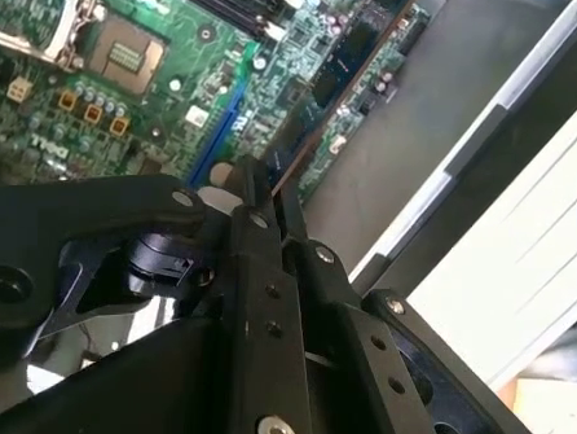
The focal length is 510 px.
Operator: Depth reading at the point at (36, 329)?
Robot: 0.066 meters, roughly.
Operator: Is it the point at (571, 369) or the point at (1, 372) that's closer to the camera?
Robot: The point at (1, 372) is closer.
Operator: What distance is the point at (195, 268) from the camera at?
Robot: Depth: 0.110 meters.
Operator: Camera-to-point at (352, 187) range?
Robot: 0.332 meters.
Operator: What's the distance between the point at (87, 40) and the point at (181, 333)?
Robot: Roughly 0.286 meters in a straight line.
